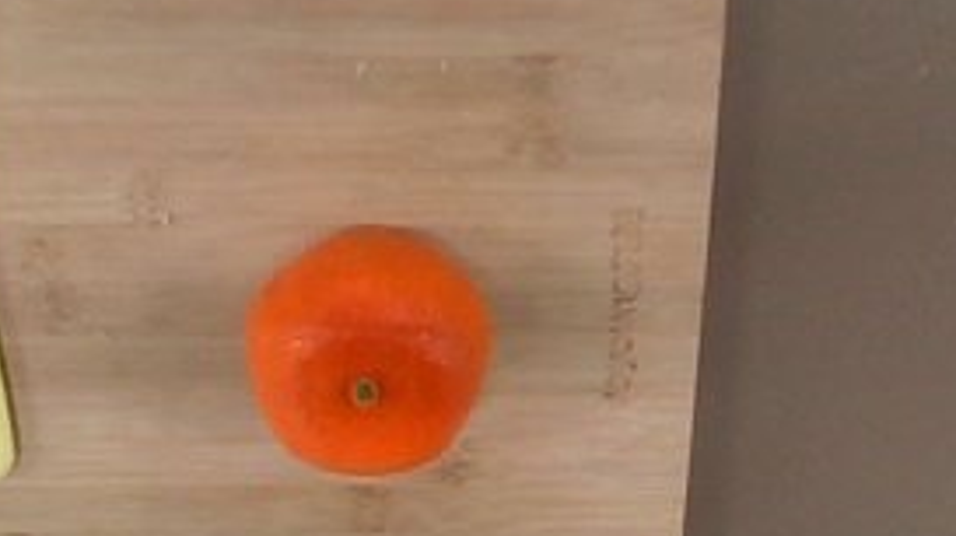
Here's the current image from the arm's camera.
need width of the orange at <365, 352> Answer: approximately 7.4 cm
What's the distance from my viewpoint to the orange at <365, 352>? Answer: approximately 39.2 cm
